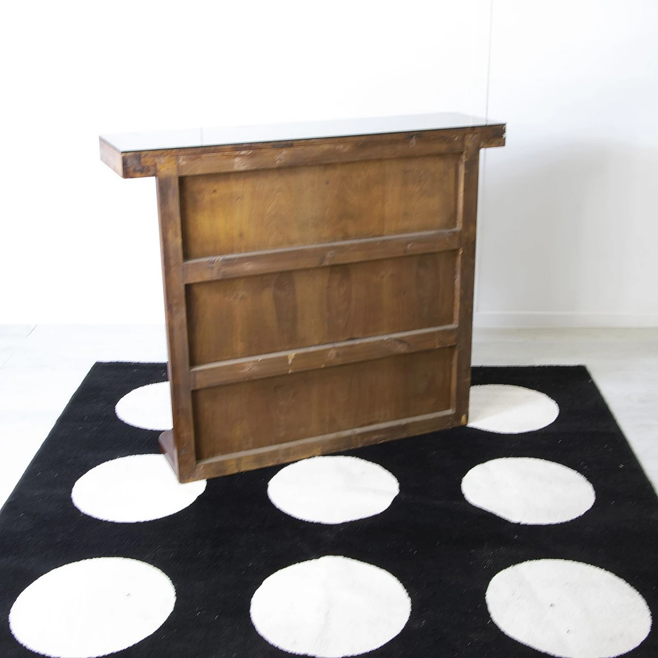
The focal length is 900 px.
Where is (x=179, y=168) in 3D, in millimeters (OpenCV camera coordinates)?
(-388, -415, 2338)

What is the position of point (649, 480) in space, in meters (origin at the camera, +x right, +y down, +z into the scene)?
(0.93, 0.44, 2.63)

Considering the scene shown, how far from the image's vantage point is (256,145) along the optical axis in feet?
7.88

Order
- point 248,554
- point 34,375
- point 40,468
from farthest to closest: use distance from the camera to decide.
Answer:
point 34,375 > point 40,468 > point 248,554

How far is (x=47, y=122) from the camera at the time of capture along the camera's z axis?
3.62 m

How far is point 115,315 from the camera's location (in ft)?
12.7

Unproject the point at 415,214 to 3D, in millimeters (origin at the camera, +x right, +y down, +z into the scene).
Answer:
(259, -344, 2699)

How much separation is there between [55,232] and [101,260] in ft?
0.72

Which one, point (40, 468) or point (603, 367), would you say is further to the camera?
point (603, 367)

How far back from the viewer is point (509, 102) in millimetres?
3580

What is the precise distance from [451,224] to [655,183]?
1365 millimetres

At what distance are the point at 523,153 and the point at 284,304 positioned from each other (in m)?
1.51

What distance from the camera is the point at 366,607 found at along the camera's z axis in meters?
2.10

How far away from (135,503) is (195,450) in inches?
8.9

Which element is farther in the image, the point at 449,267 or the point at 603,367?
the point at 603,367

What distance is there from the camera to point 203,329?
254 cm

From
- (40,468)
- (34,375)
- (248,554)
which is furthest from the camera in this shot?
(34,375)

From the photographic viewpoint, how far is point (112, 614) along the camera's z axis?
6.83ft

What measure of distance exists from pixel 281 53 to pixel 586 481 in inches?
78.5

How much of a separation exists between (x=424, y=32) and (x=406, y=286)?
126 centimetres

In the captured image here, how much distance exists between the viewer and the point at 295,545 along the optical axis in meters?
2.34

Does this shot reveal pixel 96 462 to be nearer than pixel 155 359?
Yes

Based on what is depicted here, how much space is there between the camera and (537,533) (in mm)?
2377
